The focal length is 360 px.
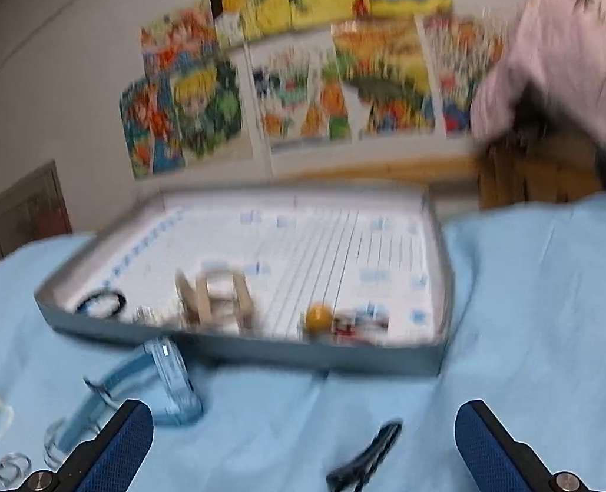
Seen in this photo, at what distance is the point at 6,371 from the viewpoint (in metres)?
0.24

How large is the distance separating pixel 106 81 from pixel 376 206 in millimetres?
1315

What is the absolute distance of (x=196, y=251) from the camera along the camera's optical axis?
0.36 meters

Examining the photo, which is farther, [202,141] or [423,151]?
[202,141]

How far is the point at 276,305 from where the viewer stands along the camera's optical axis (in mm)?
281

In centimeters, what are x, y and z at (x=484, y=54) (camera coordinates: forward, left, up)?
(87.9, -53.2, 59.4)

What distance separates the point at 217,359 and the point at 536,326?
0.22m

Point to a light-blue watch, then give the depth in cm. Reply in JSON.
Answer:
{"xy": [172, 381], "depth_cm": 20.1}

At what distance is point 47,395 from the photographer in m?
0.22

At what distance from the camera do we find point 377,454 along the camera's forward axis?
0.15 meters

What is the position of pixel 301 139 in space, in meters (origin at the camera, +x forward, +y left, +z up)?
(1.102, 0.003, 0.335)

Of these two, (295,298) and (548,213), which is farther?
(548,213)

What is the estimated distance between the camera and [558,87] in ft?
1.22

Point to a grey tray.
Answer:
[440, 281]

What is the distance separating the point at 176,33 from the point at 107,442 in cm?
135.0

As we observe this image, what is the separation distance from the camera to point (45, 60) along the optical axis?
1.22 meters

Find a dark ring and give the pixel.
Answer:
(101, 304)

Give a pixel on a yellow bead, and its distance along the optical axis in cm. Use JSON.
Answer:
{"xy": [317, 317], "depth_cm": 22.8}

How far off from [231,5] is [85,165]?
2.891 ft

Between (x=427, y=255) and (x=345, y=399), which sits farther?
(x=427, y=255)

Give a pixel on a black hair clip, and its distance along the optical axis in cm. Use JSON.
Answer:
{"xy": [364, 463], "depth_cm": 14.7}

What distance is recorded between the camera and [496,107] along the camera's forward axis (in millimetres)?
714
